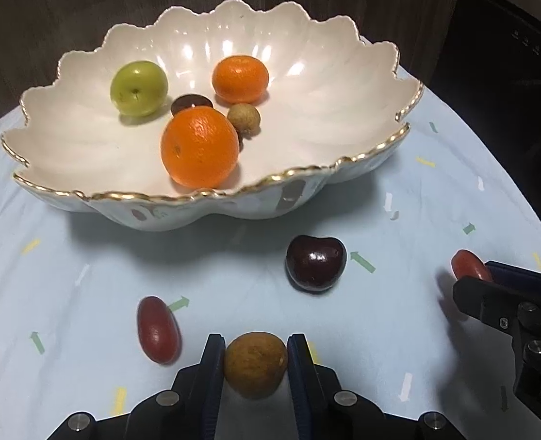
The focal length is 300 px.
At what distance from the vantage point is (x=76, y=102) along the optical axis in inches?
7.96

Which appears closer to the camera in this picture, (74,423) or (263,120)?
(74,423)

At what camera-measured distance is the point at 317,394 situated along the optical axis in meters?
0.073

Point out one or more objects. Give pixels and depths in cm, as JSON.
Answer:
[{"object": "green fruit", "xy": [138, 88], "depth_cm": 19.8}, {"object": "round tan-brown fruit", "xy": [255, 365], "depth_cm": 10.2}, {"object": "smaller tangerine", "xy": [241, 78], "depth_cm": 21.2}, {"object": "scalloped white bowl", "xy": [356, 98], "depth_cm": 21.3}, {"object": "dark cherry", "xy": [315, 263], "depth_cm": 13.8}, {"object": "small tan longan", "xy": [243, 118], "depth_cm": 19.7}]

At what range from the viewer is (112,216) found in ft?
0.374

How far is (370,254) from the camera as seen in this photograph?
0.531ft

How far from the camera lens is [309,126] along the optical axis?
0.219 m

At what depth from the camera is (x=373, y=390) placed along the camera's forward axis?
117mm

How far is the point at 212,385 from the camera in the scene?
0.080 metres

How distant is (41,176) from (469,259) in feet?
0.745

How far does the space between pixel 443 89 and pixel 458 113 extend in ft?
0.244

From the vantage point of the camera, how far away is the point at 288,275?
6.05 inches

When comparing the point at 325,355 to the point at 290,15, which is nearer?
the point at 325,355

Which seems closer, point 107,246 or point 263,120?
point 107,246

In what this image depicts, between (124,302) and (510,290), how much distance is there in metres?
0.187

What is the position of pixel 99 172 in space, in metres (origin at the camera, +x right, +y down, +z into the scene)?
(-0.116, -0.037, 0.181)

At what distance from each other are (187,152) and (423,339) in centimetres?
15.8

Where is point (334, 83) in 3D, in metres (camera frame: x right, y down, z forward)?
(0.055, -0.120, 0.237)
